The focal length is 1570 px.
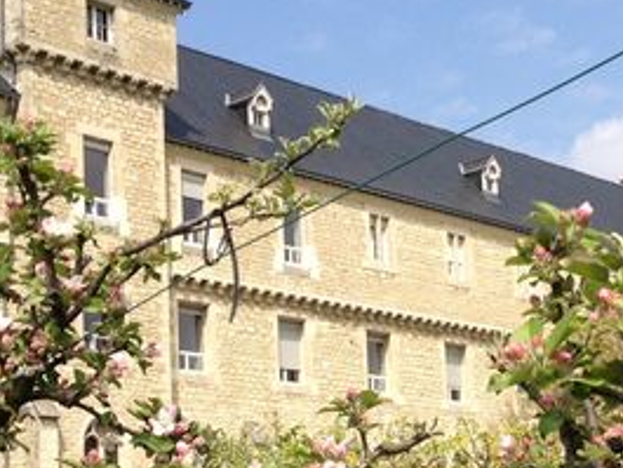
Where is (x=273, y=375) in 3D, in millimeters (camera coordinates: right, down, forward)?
(-802, 3044, 34073)

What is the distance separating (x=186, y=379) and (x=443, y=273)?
8.84 meters

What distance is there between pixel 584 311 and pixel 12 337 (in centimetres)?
238

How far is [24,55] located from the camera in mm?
29548

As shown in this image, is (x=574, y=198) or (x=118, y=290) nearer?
(x=118, y=290)

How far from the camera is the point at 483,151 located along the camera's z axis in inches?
1774

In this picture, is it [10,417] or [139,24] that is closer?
[10,417]

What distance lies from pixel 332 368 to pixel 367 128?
8.00 meters

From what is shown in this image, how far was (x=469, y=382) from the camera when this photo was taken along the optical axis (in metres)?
39.2

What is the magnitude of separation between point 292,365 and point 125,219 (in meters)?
6.03

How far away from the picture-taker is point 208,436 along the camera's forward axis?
220 inches

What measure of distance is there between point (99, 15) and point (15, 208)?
26573mm

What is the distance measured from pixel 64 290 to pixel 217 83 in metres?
31.7

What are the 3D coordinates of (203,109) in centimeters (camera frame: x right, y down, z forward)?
(-238, -276, 3515)

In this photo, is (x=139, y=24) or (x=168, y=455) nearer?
(x=168, y=455)

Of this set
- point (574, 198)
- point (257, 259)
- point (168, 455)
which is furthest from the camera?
point (574, 198)

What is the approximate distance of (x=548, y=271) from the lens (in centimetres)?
382

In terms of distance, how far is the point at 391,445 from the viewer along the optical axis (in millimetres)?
5436

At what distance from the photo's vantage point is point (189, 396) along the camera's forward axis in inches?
1269

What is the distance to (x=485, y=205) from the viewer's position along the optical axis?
40842 millimetres

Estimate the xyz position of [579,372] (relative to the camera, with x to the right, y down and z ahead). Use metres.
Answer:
(0.61, 0.32, 3.52)

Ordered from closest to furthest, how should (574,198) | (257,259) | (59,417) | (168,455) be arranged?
(168,455) < (59,417) < (257,259) < (574,198)

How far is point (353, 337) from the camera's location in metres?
36.0
